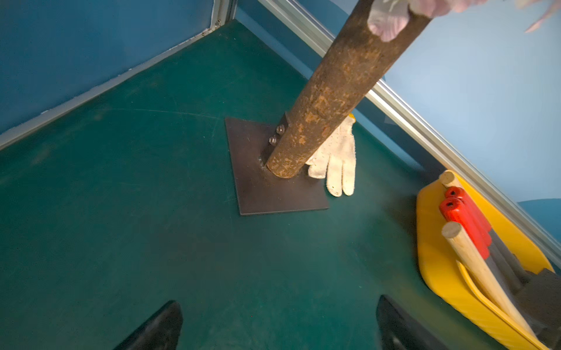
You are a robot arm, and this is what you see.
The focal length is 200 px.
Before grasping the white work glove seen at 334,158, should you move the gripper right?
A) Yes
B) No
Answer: A)
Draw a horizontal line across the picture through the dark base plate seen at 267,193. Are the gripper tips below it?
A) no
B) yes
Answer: B)
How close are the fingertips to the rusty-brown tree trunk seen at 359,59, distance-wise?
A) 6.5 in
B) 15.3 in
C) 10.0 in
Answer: A)
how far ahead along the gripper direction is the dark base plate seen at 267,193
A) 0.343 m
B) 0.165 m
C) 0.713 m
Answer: B)
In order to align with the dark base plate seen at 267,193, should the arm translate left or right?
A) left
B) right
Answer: A)
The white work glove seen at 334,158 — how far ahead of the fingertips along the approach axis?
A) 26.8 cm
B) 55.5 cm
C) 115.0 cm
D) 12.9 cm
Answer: A)
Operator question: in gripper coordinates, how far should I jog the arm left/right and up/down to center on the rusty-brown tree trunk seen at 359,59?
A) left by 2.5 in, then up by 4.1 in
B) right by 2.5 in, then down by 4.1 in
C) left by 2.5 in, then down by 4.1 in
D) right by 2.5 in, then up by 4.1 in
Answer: D)
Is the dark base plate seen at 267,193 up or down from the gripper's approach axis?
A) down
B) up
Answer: A)
